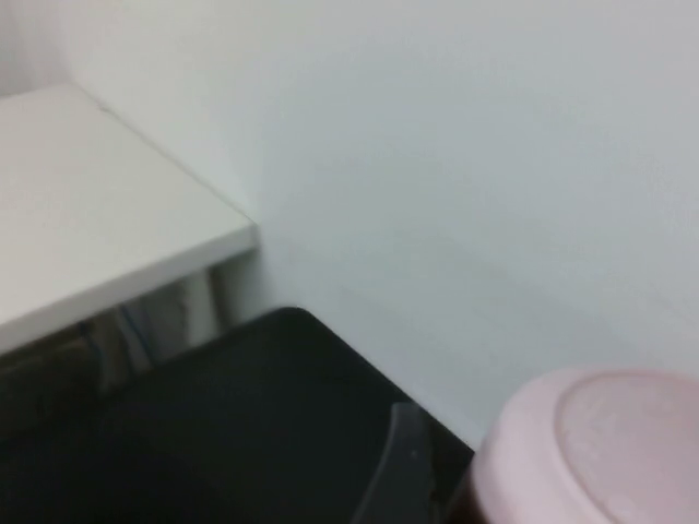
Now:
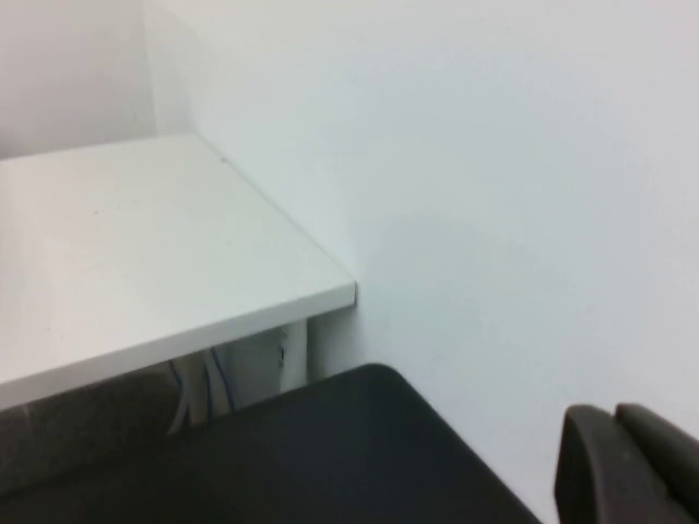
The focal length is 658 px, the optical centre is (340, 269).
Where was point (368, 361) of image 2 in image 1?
[277, 305]
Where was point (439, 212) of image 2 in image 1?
[319, 125]
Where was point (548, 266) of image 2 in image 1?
[440, 170]
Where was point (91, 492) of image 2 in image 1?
out of view
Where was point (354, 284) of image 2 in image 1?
[253, 226]
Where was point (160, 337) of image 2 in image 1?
[31, 311]
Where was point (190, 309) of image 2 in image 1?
[67, 275]
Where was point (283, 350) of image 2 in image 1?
[184, 308]
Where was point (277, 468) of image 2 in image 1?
[182, 438]
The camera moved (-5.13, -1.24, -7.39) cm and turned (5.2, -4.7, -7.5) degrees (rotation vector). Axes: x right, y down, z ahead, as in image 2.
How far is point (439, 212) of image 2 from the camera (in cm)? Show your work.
In image 1: (319, 125)
Lens distortion: small
Without the rotation = (319, 125) rotated by (-5.2, 4.7, 7.5) degrees = (388, 188)
Disparity in x = 388 − 439 = -51 px
Pixels from centre = 388 − 340 = 48 px
Depth = (focal length × move right − pixels from centre × move ahead) / disparity = (658 × (-5.13) − 48 × (-7.39)) / (-51) = (-3375.54 − (-354.72)) / (-51) = -3020.82 / (-51) = 59.2 cm
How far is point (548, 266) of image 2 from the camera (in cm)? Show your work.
In image 1: (440, 170)
Lens distortion: small
Without the rotation = (440, 170) rotated by (-5.2, 4.7, 7.5) degrees = (503, 247)
Disparity in x = 503 − 548 = -45 px
Pixels from centre = 503 − 340 = 163 px
Depth = (focal length × move right − pixels from centre × move ahead) / disparity = (658 × (-5.13) − 163 × (-7.39)) / (-45) = (-3375.54 − (-1204.57)) / (-45) = -2170.97 / (-45) = 48.2 cm
